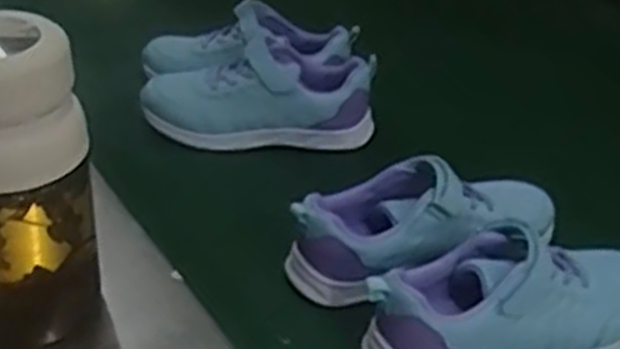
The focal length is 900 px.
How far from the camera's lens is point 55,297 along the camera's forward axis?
60.2 centimetres

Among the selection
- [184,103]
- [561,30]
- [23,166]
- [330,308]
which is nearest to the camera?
[23,166]

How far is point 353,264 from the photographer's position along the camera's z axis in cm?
66.0

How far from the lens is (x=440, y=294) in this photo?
0.639 meters

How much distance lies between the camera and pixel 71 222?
0.551 m

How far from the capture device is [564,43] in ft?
3.994

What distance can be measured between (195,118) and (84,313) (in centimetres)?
28.1

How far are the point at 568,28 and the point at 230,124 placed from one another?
61.3 cm

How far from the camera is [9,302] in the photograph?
602mm

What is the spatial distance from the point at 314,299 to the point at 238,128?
233mm

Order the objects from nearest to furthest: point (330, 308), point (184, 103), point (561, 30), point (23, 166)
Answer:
point (23, 166)
point (330, 308)
point (184, 103)
point (561, 30)

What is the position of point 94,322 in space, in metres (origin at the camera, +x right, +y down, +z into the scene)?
(-0.145, 0.099, 0.597)

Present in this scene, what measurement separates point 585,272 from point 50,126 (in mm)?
380

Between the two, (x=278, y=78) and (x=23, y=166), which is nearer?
(x=23, y=166)

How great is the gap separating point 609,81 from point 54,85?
2.677 feet

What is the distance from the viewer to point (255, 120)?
33.03 inches

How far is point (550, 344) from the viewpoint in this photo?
0.608m

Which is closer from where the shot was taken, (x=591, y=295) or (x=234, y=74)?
(x=591, y=295)

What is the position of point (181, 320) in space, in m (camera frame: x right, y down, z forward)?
(-0.092, 0.105, 0.637)

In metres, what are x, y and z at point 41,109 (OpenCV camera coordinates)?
(-0.153, -0.037, 0.506)

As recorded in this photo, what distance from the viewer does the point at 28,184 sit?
515 millimetres
